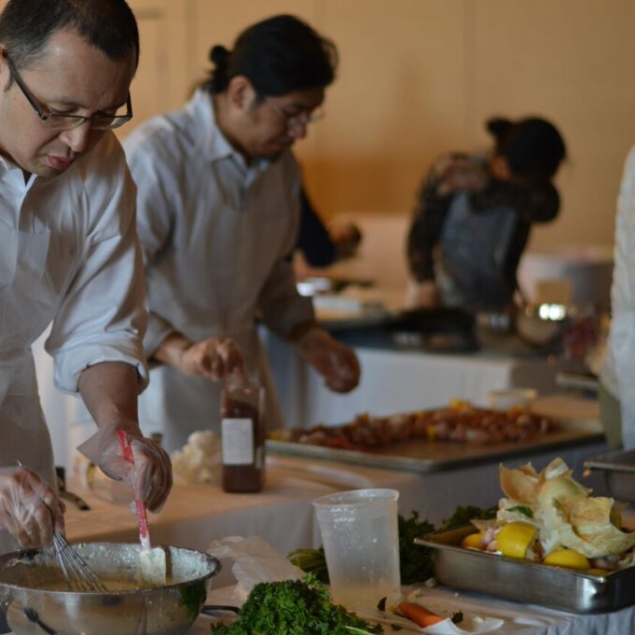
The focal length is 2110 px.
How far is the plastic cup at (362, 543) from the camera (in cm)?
288.2
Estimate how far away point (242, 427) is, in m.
3.515
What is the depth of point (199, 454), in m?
3.636
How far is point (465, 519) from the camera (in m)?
3.124
